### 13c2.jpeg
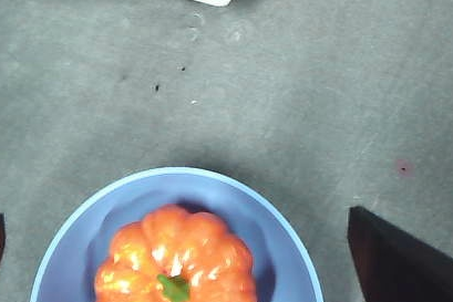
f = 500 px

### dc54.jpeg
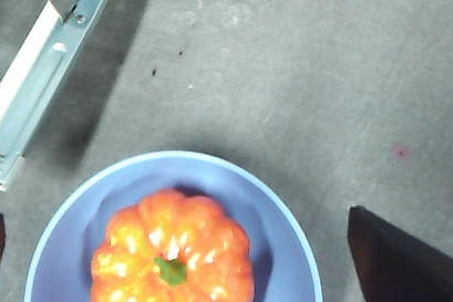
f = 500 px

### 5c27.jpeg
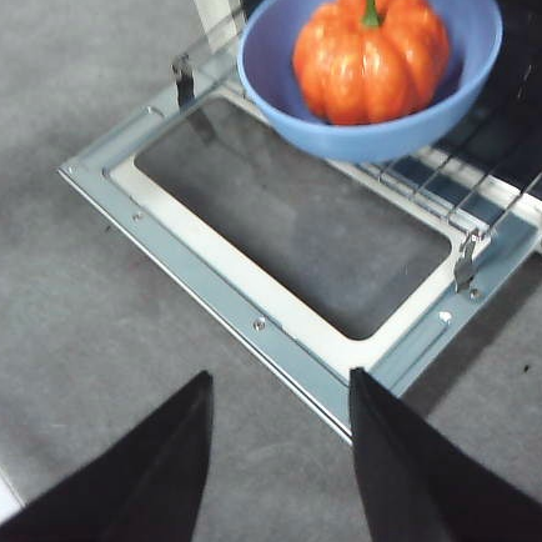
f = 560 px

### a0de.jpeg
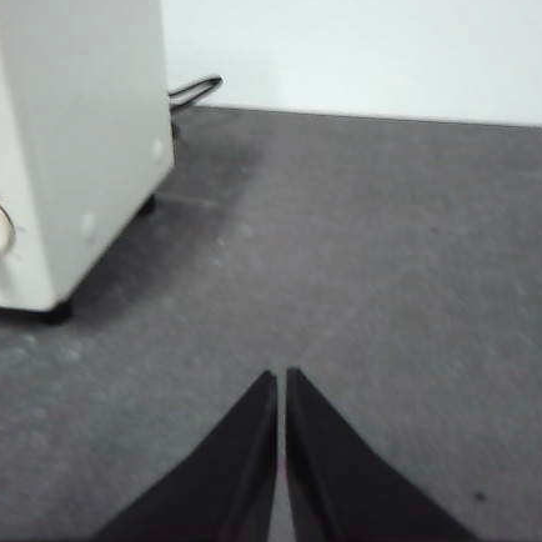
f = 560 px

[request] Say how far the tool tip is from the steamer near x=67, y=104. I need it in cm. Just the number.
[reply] 23.5
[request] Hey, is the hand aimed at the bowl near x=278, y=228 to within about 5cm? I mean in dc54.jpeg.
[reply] No
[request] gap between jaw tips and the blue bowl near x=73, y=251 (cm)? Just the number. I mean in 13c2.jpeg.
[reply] 15.0
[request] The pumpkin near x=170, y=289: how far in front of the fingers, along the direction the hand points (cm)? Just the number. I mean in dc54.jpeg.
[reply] 7.6
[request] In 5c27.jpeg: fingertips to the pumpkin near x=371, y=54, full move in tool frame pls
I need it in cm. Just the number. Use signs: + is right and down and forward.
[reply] 4.6, -6.3, 19.4
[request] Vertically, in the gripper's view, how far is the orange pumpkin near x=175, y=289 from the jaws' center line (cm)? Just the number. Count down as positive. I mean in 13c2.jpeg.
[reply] 8.5
